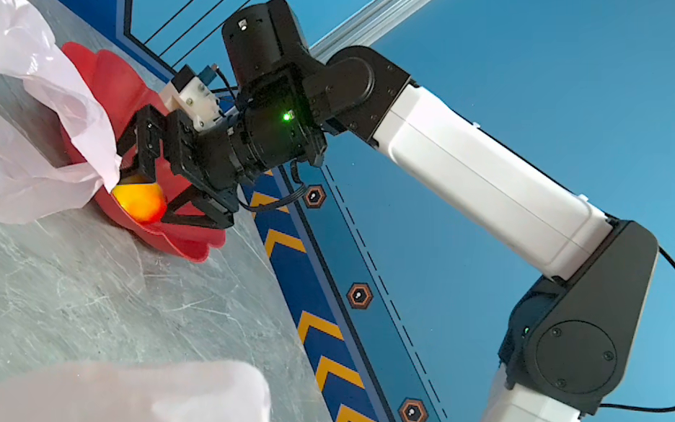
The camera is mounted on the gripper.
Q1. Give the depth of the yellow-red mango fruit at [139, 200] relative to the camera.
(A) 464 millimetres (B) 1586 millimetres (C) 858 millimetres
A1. (A)

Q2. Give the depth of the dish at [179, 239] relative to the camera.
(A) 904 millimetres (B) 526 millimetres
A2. (B)

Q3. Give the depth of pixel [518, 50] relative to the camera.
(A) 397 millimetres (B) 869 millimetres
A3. (B)

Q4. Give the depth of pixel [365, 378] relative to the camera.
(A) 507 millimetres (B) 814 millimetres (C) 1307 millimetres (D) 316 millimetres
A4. (B)

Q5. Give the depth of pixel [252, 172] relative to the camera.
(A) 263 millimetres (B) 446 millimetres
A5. (B)

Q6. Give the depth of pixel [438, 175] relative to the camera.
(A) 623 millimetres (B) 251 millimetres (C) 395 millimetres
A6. (C)

